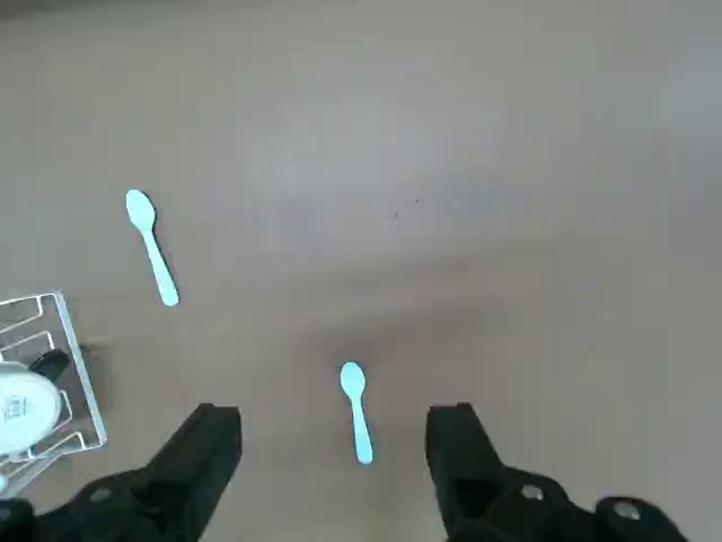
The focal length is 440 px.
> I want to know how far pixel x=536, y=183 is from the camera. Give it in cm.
Close to 56.9 centimeters.
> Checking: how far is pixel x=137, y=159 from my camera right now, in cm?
Close to 56.2 centimeters.
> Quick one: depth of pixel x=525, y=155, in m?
The camera is 0.563 meters from pixel x=525, y=155.
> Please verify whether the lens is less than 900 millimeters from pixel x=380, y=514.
yep
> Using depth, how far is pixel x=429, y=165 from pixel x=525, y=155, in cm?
Estimated: 12.5 centimeters.
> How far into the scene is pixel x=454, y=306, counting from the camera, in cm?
Maybe 59.4 centimeters.
